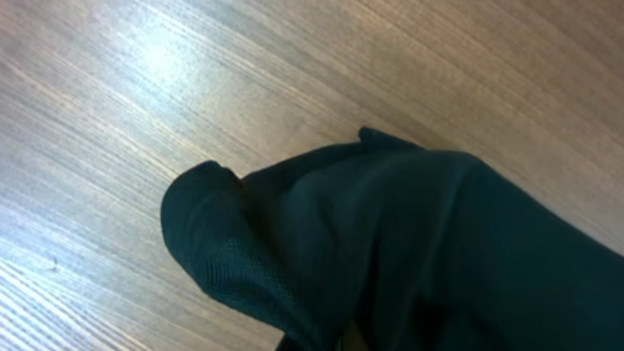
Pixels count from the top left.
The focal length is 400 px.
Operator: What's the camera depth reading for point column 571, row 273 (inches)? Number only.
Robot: 12.9
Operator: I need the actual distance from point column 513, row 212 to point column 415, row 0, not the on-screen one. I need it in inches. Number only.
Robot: 7.4
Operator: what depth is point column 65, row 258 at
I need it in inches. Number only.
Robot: 12.4
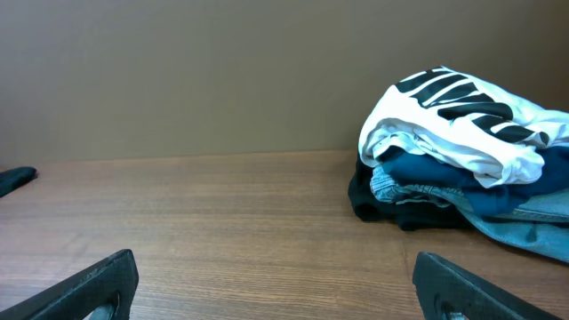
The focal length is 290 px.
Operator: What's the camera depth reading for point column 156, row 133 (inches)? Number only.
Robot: 26.4
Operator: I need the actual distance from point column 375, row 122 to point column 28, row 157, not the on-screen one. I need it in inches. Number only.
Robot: 35.4
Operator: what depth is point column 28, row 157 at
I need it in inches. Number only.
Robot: 30.4
